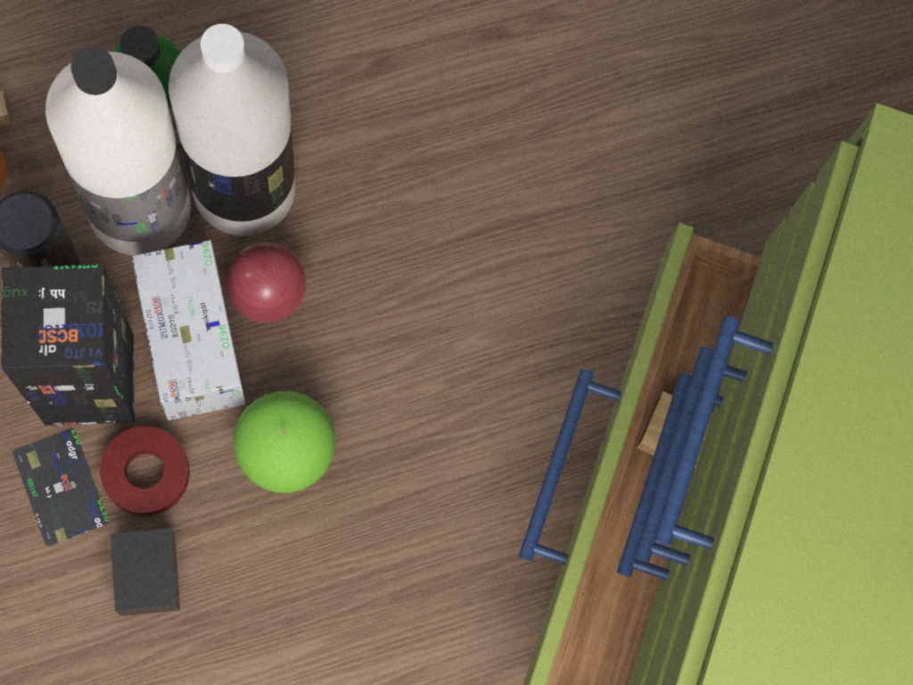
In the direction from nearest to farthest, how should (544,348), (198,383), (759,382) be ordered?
(759,382)
(198,383)
(544,348)

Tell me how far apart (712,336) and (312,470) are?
337mm

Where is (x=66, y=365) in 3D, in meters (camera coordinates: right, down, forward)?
(-0.281, 0.016, 1.357)

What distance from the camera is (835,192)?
1.212 meters

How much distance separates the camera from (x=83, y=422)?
1.550 metres

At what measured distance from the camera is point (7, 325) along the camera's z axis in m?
1.362

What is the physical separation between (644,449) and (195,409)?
0.370 meters

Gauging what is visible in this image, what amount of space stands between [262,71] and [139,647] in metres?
0.483

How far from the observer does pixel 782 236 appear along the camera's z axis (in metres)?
1.355

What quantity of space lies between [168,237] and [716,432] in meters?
0.510

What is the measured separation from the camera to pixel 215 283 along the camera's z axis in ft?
4.982

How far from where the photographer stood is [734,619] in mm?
1124

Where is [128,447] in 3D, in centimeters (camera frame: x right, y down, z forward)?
(-26.7, 8.5, 153.7)

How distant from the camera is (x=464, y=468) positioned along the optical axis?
1569mm

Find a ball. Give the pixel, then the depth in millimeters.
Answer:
[266,282], 1529 millimeters

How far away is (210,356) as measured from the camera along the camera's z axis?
150.4cm

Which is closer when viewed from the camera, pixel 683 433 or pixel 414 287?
pixel 683 433

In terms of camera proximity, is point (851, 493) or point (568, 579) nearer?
point (851, 493)

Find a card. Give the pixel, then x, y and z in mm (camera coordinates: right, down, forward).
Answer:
(60, 487), at (-325, 119, 1544)
